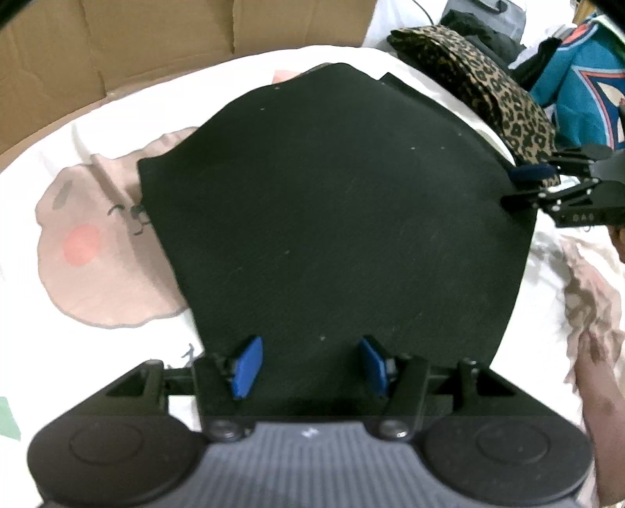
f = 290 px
How far away does the white bed sheet near (x=98, y=117) sit from the point where this was shot?
24.6 cm
How far away does the leopard-print garment near (x=488, y=90) sit from the point where this was shot?
26.1 cm
How far away does the black garment near (x=332, y=203) sit from the point where this was shot?
17.7 cm
How far away does the spot at pixel (x=339, y=351) sit from the point where this was shot?
14.7 cm
How far away does the spot at pixel (x=490, y=248) sit from the point where this was shot?
19.2 cm
How far away does the spot at pixel (x=113, y=177) sit from the point where this was shot?
19.5 cm
